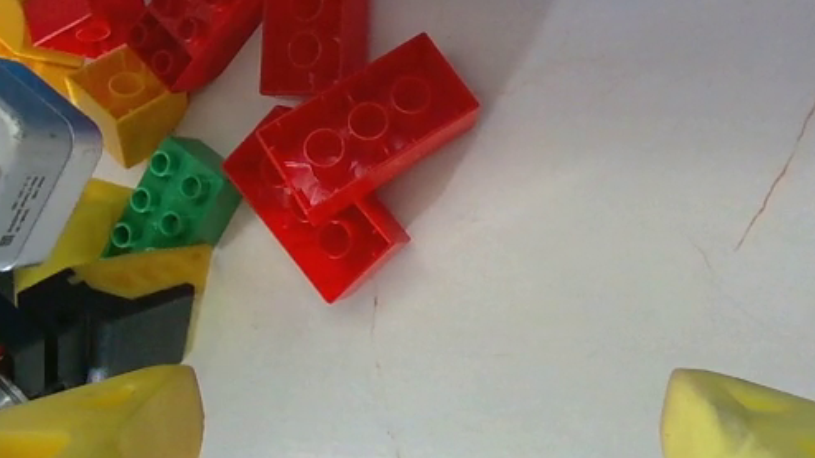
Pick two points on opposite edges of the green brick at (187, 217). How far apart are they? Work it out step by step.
Physical size ≈ 3.6 cm
Opposite edges: (135, 190), (221, 235)
Apparent size = √((221 - 135)² + (235 - 190)²) = 97 px
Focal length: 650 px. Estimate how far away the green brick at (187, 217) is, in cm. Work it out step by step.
Depth = focal length × physical size / apparent size = 650 × 3.6 / 97 = 24.1 cm
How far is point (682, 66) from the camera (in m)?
0.204
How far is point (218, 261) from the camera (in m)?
0.255
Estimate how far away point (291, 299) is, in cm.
24.5
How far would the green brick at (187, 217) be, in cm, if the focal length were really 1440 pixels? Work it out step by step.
Depth = focal length × physical size / apparent size = 1440 × 3.6 / 97 = 53.4 cm
